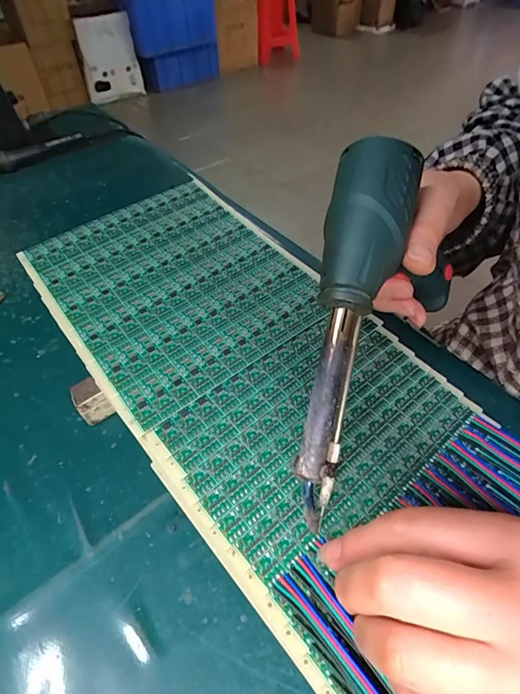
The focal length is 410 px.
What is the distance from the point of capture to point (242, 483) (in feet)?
0.700

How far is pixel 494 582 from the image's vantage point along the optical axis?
0.422 ft

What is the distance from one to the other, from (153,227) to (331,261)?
190 mm

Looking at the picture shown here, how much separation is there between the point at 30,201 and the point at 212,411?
0.410 metres

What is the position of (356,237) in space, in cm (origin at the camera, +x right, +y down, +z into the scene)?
(4.7, -5.3, 19.8)

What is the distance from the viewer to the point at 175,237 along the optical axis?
0.329 meters

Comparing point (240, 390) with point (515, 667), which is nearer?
point (515, 667)

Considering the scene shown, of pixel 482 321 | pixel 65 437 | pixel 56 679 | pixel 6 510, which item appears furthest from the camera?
pixel 482 321

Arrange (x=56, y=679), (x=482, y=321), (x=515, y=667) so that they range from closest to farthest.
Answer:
(x=515, y=667)
(x=56, y=679)
(x=482, y=321)

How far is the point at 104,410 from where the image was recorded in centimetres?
28.0

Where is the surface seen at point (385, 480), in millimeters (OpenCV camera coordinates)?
(67, 72, 220)

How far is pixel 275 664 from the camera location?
7.63 inches

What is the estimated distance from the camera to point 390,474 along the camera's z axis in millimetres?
222

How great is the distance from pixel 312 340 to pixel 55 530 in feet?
0.628

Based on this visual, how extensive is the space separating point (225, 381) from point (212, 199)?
0.192 metres

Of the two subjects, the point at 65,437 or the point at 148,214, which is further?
the point at 148,214

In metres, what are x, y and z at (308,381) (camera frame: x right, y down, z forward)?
(0.029, 0.021, 0.248)

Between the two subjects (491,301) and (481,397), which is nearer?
(481,397)

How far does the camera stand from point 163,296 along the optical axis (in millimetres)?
288

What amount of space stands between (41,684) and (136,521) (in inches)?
3.13

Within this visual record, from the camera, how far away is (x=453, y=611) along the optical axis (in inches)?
4.90

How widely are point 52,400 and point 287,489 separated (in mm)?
191

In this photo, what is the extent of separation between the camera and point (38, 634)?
0.672 feet
